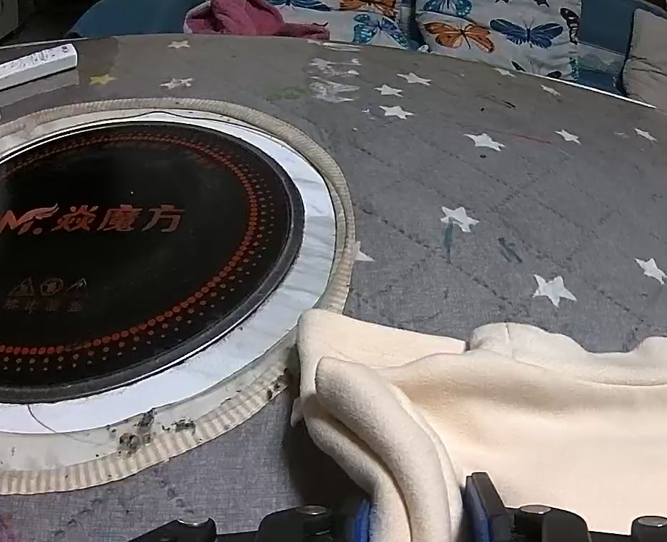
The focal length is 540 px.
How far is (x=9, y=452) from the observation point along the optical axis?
16.5 centimetres

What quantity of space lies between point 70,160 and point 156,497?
246 mm

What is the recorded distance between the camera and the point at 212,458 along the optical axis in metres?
0.17

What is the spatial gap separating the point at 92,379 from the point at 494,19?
180.7 cm

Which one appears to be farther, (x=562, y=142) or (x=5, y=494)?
(x=562, y=142)

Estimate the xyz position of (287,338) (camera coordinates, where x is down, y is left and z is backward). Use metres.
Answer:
(0.027, 0.019, -0.219)

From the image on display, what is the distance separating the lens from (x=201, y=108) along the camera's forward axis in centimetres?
38.2

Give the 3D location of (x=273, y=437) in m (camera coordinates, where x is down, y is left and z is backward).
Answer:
(0.057, 0.022, -0.181)

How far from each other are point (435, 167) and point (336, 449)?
0.24 m

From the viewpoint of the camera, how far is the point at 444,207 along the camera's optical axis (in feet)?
1.01

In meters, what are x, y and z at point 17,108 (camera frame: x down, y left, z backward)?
(-0.142, 0.264, -0.378)

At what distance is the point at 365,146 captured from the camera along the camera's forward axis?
35.5 centimetres

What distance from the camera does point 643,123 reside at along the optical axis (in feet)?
1.70

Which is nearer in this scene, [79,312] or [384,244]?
[79,312]

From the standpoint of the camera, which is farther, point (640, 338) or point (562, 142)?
point (562, 142)

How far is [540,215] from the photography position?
0.32 meters

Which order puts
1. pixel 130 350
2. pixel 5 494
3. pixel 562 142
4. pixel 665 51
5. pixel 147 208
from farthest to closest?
pixel 665 51, pixel 562 142, pixel 147 208, pixel 130 350, pixel 5 494

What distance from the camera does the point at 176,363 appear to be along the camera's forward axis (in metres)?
0.21

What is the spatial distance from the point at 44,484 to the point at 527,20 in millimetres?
1917

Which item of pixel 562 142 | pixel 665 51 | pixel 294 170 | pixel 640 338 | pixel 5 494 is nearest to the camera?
pixel 5 494

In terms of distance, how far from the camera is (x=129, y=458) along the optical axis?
169 mm

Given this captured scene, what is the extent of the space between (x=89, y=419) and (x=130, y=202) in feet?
0.47

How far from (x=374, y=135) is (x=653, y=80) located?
1.92 metres
